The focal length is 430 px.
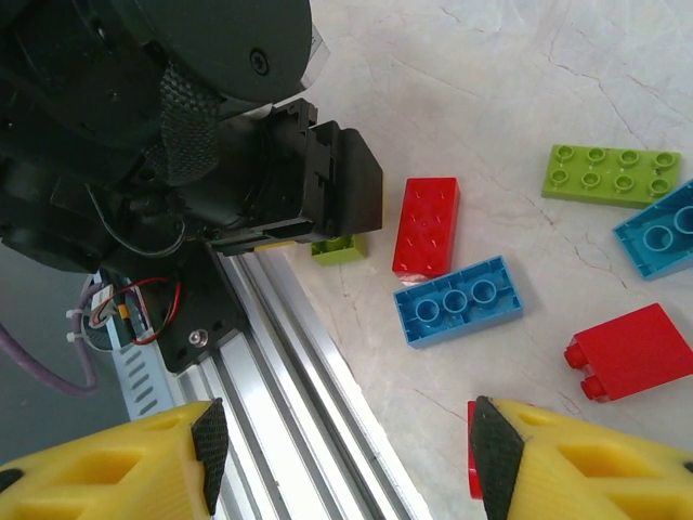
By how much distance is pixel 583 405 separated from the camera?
212 mm

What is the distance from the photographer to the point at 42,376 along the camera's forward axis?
10.77 inches

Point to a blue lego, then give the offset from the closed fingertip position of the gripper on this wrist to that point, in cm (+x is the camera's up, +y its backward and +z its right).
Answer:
(460, 300), offset (1.3, -14.3, 6.5)

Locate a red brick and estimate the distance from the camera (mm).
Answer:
(628, 351), 186 mm

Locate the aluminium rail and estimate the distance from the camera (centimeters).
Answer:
(314,379), 27.2 centimeters

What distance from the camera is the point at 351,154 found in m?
0.22

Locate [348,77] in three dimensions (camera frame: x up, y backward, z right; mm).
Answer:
(151, -349, 5)

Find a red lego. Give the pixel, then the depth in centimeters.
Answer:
(426, 225), 25.7 centimeters

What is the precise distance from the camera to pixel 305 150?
0.19m

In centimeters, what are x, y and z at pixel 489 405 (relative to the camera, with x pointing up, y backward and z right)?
(-2.8, -8.3, 2.9)

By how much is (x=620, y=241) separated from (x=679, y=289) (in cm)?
3.6

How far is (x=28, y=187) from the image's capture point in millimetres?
217

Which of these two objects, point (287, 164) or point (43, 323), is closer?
point (287, 164)

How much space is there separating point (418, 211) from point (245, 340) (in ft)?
0.49

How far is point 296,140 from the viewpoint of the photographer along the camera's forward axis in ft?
0.64

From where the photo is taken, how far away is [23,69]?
0.361 ft

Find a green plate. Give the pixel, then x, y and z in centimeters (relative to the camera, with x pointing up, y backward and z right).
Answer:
[612,173], at (4.9, -23.5, 15.1)

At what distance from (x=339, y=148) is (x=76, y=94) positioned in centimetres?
12.6

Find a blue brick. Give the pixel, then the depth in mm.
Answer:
[661, 228], 211 mm

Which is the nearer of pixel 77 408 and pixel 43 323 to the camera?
pixel 77 408

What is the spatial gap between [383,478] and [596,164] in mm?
214

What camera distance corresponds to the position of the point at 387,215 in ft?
0.96

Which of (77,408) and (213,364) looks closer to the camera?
(213,364)
